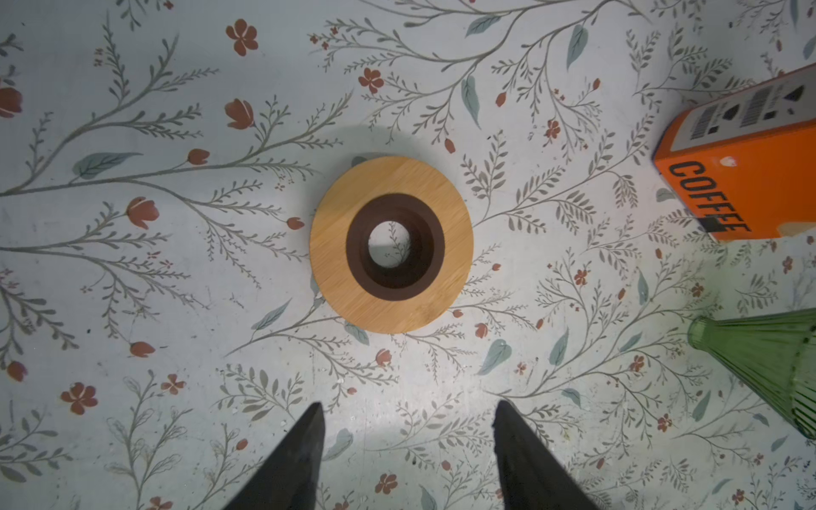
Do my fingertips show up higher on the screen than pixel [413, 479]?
Yes.
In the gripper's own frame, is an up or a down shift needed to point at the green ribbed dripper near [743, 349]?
You'd move down.
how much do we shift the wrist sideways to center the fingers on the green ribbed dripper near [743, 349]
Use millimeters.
Approximately 276 millimeters right.
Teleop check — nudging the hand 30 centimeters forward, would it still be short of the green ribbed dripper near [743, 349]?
No.
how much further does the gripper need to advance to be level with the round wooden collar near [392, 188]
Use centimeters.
10.5 centimeters ahead.
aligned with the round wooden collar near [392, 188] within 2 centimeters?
No.
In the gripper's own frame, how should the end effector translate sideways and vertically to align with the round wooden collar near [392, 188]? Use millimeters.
It's 7 millimeters left and 45 millimeters up.
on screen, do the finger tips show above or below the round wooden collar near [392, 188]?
The finger tips appear below the round wooden collar near [392, 188] in the photo.
